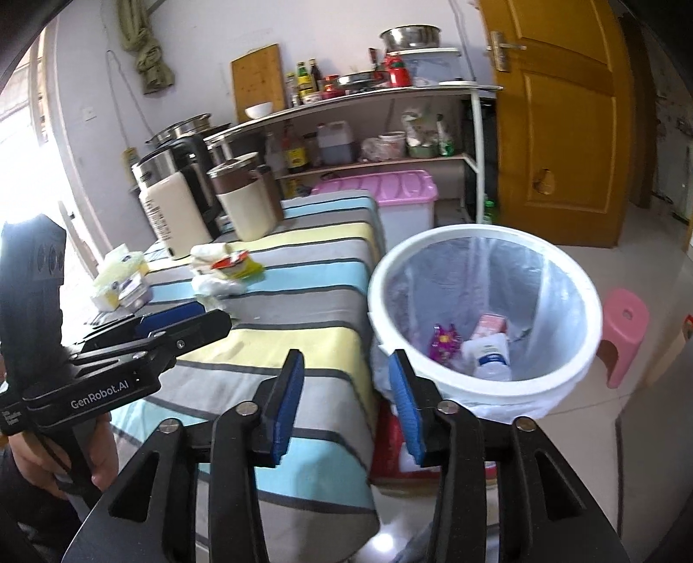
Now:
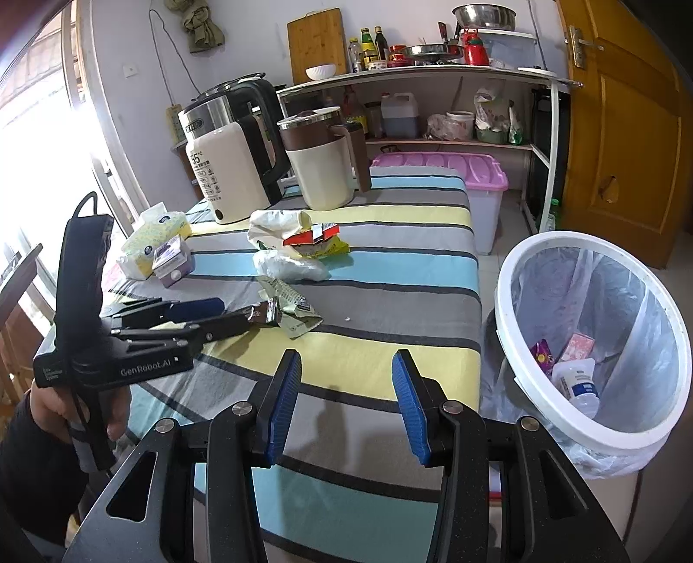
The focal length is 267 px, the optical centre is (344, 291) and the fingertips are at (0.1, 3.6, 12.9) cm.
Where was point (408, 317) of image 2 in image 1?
[300, 311]
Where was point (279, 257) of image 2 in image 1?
[210, 279]
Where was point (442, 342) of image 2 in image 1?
[321, 325]
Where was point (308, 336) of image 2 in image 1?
[231, 333]
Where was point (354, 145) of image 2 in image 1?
[266, 185]
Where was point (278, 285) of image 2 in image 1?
[210, 300]
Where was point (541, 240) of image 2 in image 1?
[424, 237]
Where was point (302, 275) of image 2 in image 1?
[227, 291]
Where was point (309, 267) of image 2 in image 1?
[231, 284]
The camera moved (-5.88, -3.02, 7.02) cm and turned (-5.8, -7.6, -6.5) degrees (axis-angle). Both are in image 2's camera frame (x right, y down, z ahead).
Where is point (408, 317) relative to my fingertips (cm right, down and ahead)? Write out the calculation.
Same point in image 1: (300, 311)
Lens distortion: small
Corrected for the turn = (300, 311) rotated by (5.8, 7.6, 6.5) degrees = (335, 281)
Shift in x = 335 - 408 = -73 px
Pixels from centre = 335 - 344 = -9 px
Depth = (focal length * move right - pixels from centre * move ahead) / shift = (267 * (-5.88) - (-9) * 7.02) / (-73) = (-1569.96 - (-63.18)) / (-73) = -1506.78 / (-73) = 20.6 cm
Right of the camera ~ 5.1 cm
Down from the camera ~ 2.1 cm
From the fingertips = (right, down, depth) - fingertips = (5.1, 2.1, 20.6) - (0.1, 3.6, 12.9) = (5.0, -1.5, 7.7) cm
Is that point where the fingertips would close? no
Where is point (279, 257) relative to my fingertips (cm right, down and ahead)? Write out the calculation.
Same point in image 1: (210, 279)
Lens distortion: too large to triangulate
Depth ~ 24.1 cm
Right of the camera ~ -6.1 cm
Down from the camera ~ -3.1 cm
From the fingertips = (right, down, depth) - fingertips = (-6.1, -3.1, 24.1) - (0.1, 3.6, 12.9) = (-6.2, -6.7, 11.2) cm
Is that point where the fingertips would close? no
